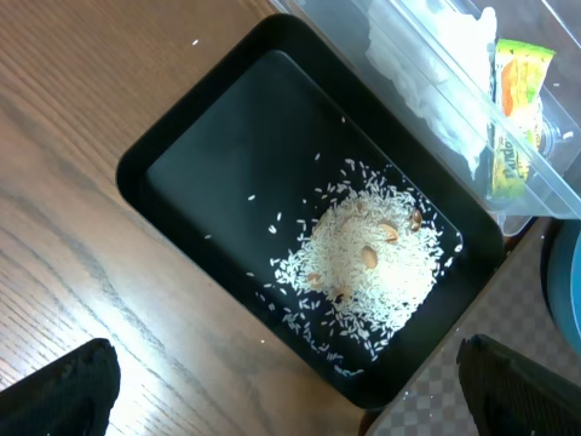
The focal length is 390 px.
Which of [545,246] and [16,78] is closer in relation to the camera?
[16,78]

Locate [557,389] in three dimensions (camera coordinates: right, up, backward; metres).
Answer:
(0.044, -0.028, -0.065)

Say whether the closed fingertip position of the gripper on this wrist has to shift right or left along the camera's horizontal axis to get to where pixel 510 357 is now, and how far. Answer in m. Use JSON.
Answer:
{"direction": "right", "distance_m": 0.045}

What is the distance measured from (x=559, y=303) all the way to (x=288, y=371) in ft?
0.824

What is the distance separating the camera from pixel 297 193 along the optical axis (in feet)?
1.088

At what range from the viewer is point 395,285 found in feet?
1.137

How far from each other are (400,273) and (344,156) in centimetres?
11.3

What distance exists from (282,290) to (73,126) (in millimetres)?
207

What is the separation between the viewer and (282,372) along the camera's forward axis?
1.066ft

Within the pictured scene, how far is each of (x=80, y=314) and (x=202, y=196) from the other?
0.420ft

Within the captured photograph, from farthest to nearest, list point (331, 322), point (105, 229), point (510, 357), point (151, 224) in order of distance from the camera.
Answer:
1. point (331, 322)
2. point (105, 229)
3. point (151, 224)
4. point (510, 357)

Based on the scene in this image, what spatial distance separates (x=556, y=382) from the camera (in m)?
0.067

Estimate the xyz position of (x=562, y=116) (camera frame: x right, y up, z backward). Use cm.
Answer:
(25.3, 9.4, -36.5)

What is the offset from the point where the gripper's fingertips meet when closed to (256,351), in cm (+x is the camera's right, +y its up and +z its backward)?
(-2.6, -7.5, -22.6)

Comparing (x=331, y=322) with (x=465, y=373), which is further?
(x=331, y=322)

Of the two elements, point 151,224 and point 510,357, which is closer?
point 510,357

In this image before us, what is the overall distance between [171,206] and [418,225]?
21.4 centimetres

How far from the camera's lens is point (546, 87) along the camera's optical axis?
35.7cm

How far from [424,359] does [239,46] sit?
28.3cm

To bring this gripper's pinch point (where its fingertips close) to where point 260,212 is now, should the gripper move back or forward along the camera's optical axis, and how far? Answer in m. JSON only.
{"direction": "forward", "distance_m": 0.229}

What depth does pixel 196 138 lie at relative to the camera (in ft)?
1.038

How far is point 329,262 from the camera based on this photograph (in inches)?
13.17

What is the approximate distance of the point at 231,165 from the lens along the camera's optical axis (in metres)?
0.321

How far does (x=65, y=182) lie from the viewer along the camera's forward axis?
0.966 ft

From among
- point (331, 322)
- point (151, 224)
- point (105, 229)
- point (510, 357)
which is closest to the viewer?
point (510, 357)

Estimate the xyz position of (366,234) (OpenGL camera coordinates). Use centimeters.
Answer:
(6.5, -1.4, -34.2)

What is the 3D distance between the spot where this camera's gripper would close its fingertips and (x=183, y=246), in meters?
0.230
